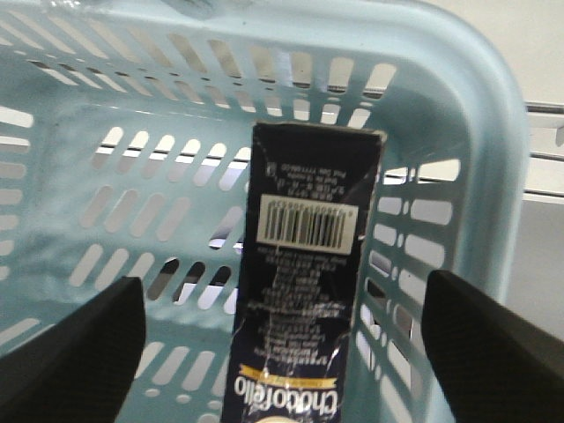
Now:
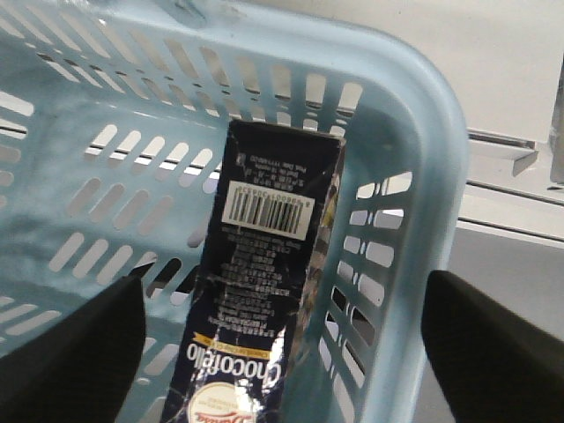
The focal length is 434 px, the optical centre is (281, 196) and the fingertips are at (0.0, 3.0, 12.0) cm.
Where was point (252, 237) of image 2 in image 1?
[293, 257]
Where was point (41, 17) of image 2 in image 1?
[28, 22]
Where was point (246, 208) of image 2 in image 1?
[283, 224]
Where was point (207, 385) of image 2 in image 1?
[261, 420]
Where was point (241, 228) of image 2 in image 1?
[280, 248]
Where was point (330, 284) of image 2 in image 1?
[364, 276]
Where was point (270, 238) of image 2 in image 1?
[312, 256]
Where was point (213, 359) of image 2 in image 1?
[264, 393]
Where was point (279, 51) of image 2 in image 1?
[299, 36]
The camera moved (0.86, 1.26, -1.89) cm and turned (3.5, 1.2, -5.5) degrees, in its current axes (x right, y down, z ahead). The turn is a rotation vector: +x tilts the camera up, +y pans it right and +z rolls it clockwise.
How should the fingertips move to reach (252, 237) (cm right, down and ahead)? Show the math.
In image 1: (293, 257)
Lens distortion: small
With the camera's turn undone = (293, 257) rotated by (-3.5, -1.2, 5.5) degrees = (277, 285)
Disparity in y = 285 − 237 = 48 px
Pixels from centre = 285 − 196 = 89 px
Depth = (focal length × move down − pixels from centre × move ahead) / disparity = (434 × 1.26 − 89 × (-1.89)) / 48 = (546.84 − (-168.21)) / 48 = 715.05 / 48 = 14.9 cm
Right of the camera = (x − centre x) × depth / focal length = (252 − 281) × 14.9 / 434 = -1.0 cm
Down from the camera = (y − centre y) × depth / focal length = (237 − 196) × 14.9 / 434 = 1.4 cm
From the fingertips = (right, down, depth) − fingertips = (-1.0, 1.4, 14.9) − (0.0, 3.0, 12.0) = (-1.0, -1.6, 2.9) cm
Is that point where the fingertips would close? no
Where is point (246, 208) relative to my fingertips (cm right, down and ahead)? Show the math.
In image 1: (283, 224)
Lens distortion: small
With the camera's turn undone = (283, 224) rotated by (-3.5, -1.2, 5.5) degrees = (270, 250)
Disparity in y = 250 − 208 = 42 px
Pixels from centre = 250 − 196 = 54 px
Depth = (focal length × move down − pixels from centre × move ahead) / disparity = (434 × 1.26 − 54 × (-1.89)) / 42 = (546.84 − (-102.06)) / 42 = 648.9 / 42 = 15.4 cm
Right of the camera = (x − centre x) × depth / focal length = (246 − 281) × 15.4 / 434 = -1.2 cm
Down from the camera = (y − centre y) × depth / focal length = (208 − 196) × 15.4 / 434 = 0.4 cm
From the fingertips = (right, down, depth) − fingertips = (-1.2, 0.4, 15.4) − (0.0, 3.0, 12.0) = (-1.2, -2.6, 3.4) cm
Is that point where the fingertips would close? no
